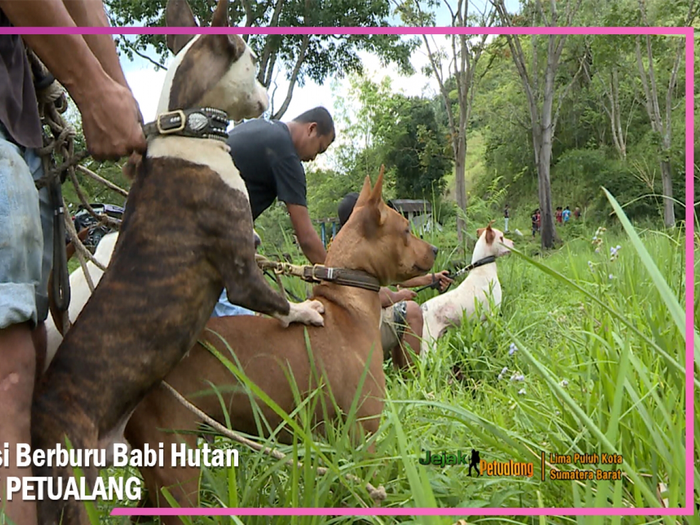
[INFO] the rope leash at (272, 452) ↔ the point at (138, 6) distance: 4.3 ft.
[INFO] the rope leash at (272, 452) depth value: 6.8 ft.
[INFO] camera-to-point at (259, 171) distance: 7.6 ft.
